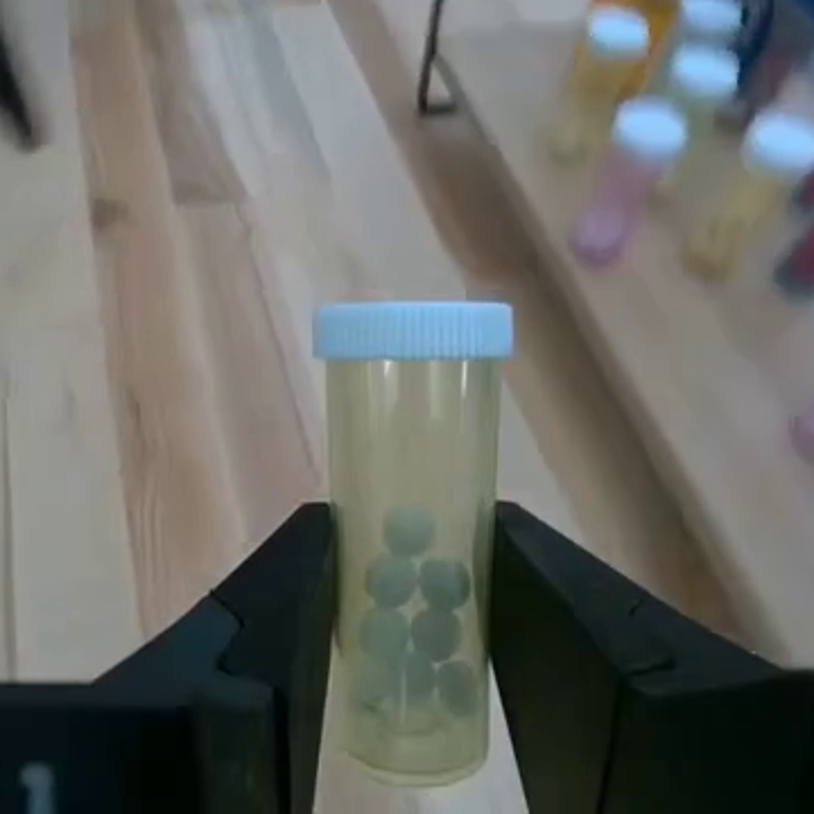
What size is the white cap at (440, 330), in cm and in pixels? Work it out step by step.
Real span ≈ 2.7 cm
Edge pixels: (313, 330), (512, 330)
Span in the image = 512 − 313 = 199 px
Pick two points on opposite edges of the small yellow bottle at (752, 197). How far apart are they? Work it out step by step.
Real span ≈ 2.5 cm
Edge pixels: (726, 178), (777, 216)
Span in the image = √((777 − 726)² + (216 − 178)²) = 64 px
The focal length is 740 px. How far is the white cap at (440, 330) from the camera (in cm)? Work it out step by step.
Depth = focal length × real span / span in the image = 740 × 2.7 / 199 = 10.0 cm
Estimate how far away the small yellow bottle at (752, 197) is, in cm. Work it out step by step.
Depth = focal length × real span / span in the image = 740 × 2.5 / 64 = 28.9 cm
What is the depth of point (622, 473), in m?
0.32
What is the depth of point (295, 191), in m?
0.40
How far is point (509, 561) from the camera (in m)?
0.08
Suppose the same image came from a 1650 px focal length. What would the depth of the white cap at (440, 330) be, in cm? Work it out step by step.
Depth = focal length × real span / span in the image = 1650 × 2.7 / 199 = 22.4 cm
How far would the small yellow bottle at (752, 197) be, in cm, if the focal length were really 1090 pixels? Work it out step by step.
Depth = focal length × real span / span in the image = 1090 × 2.5 / 64 = 42.6 cm
